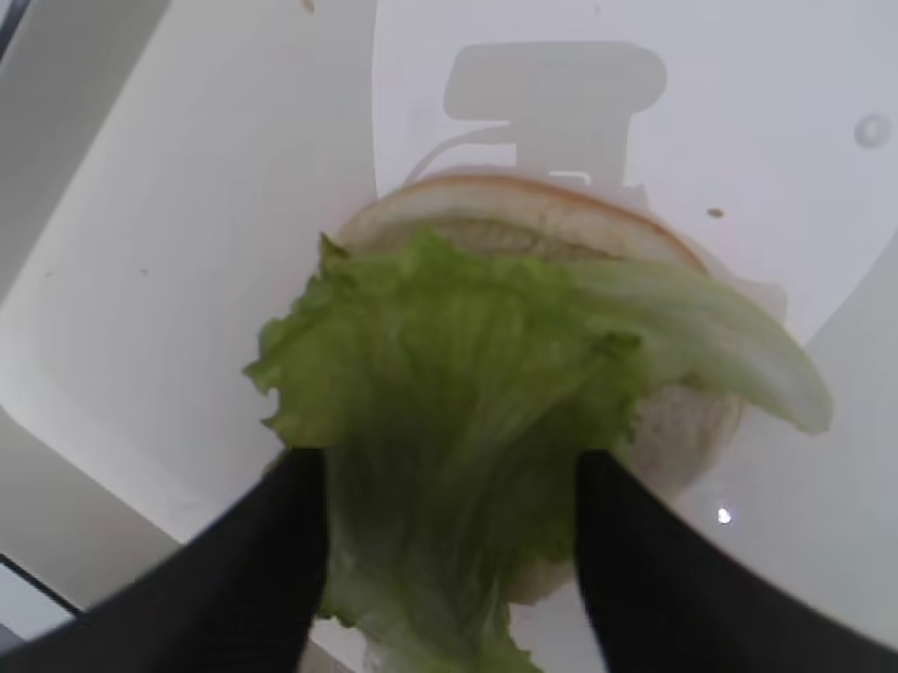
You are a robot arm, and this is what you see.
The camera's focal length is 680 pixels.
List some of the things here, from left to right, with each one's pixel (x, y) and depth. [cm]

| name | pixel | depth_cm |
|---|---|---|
| white cutting board | [244, 131] | 14.0 |
| bread bun | [679, 431] | 13.0 |

